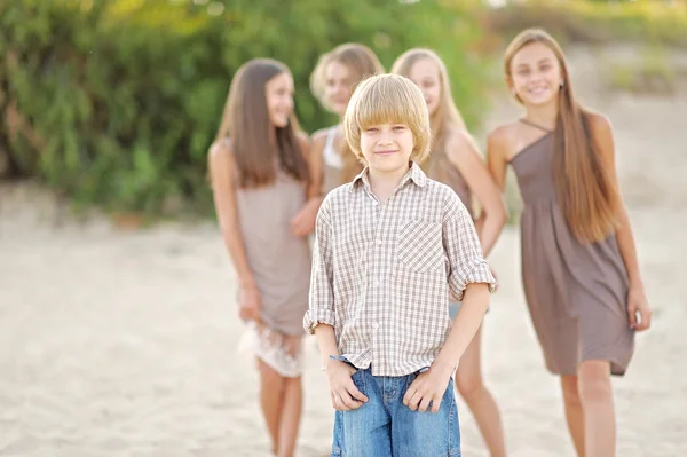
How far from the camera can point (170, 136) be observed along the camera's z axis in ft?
33.7

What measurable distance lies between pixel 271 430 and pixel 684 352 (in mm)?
3062

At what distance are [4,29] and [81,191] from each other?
1978 millimetres

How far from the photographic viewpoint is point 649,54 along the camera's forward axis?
17.2 metres

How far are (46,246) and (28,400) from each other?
189 inches

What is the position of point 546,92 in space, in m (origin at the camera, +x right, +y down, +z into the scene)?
(0.73, -0.49, 3.19)

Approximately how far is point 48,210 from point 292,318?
7.55 m

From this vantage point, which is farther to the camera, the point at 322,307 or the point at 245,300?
the point at 245,300

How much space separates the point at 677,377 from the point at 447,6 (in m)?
6.54

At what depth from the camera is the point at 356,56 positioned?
357 centimetres

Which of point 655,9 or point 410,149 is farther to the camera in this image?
point 655,9

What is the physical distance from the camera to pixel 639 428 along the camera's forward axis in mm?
4219

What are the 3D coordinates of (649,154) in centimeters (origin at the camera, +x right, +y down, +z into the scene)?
(489, -119, 1420)

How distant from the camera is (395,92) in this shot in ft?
7.28

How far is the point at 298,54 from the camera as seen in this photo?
9758 millimetres

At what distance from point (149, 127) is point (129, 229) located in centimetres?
125

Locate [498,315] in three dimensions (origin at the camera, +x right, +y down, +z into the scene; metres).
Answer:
(1.20, 0.67, 6.89)

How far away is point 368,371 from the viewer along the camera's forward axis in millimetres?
2229

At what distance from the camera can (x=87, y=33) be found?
32.1ft

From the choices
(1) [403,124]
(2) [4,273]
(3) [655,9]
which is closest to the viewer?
(1) [403,124]

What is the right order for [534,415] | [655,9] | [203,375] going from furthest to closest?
[655,9] > [203,375] > [534,415]

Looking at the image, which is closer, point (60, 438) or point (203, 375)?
point (60, 438)

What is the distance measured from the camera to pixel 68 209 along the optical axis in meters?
10.6
